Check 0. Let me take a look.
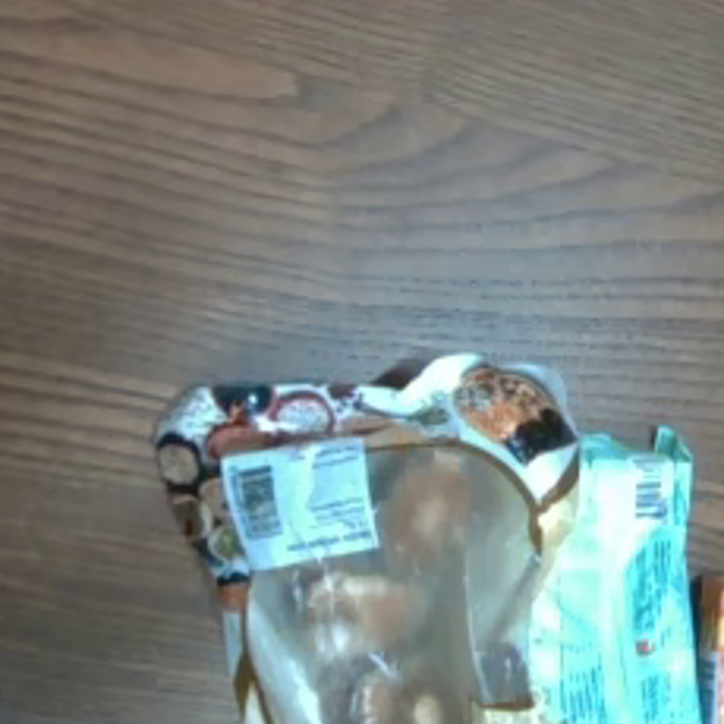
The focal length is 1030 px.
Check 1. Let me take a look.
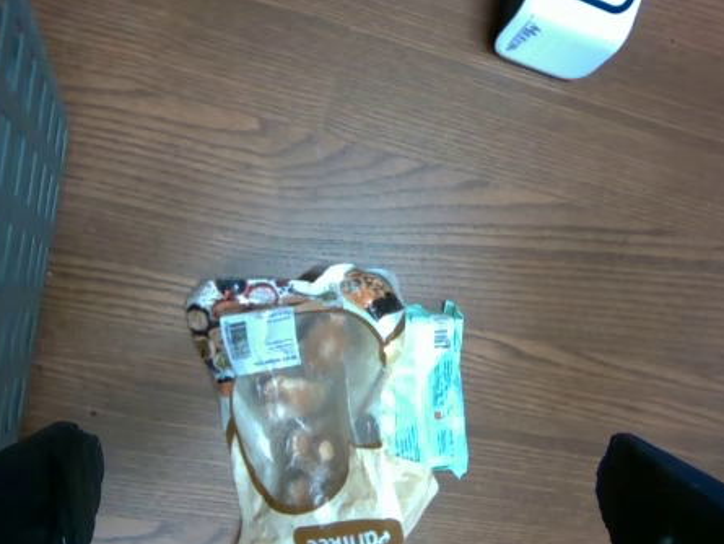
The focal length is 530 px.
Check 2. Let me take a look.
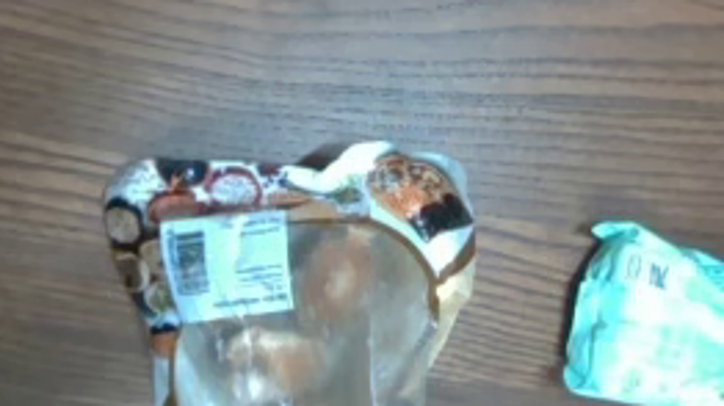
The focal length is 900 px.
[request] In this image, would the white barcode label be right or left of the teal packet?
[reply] Left
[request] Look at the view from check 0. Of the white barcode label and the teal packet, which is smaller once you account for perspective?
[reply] The white barcode label
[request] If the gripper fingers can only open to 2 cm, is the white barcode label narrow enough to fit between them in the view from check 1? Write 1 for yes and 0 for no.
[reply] 0
